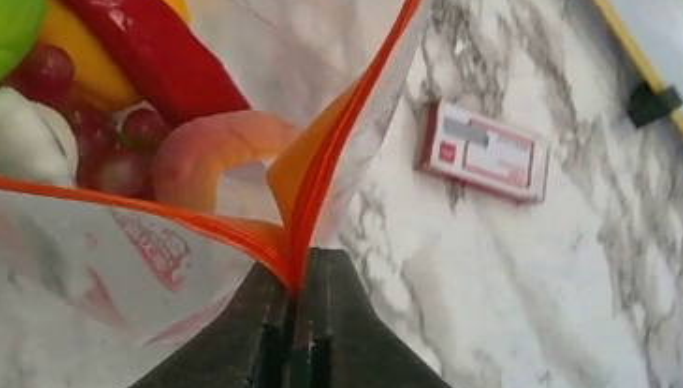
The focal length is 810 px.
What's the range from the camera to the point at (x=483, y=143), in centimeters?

42.4 centimeters.

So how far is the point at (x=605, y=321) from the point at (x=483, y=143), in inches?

5.1 inches.

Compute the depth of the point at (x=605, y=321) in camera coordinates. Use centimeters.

46.0 centimeters.

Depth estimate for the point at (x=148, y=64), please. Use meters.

0.277 meters.

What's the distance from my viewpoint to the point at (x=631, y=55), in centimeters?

46.6 centimeters.

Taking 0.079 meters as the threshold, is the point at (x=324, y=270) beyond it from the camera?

Yes.

